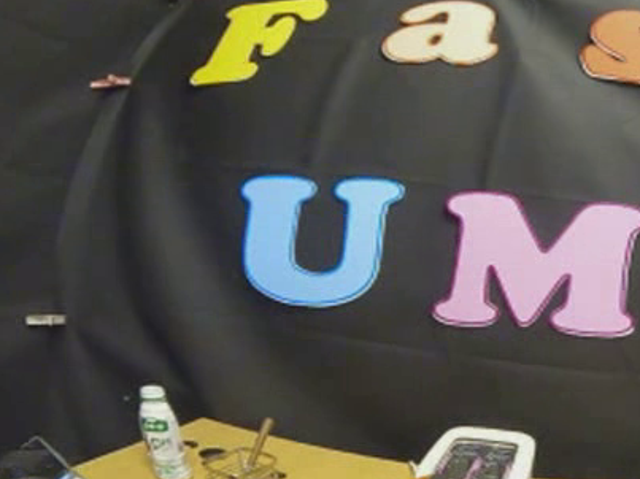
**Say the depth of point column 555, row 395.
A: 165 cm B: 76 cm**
B

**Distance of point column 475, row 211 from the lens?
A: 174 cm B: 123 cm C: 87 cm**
C

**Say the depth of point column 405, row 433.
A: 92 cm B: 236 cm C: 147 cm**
A

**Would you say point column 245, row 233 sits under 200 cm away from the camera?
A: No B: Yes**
B

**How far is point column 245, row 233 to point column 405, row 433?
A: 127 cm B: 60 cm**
B

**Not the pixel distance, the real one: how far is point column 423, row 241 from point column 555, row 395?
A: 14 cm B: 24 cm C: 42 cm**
C

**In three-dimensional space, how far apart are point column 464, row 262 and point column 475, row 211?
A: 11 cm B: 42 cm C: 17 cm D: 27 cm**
A

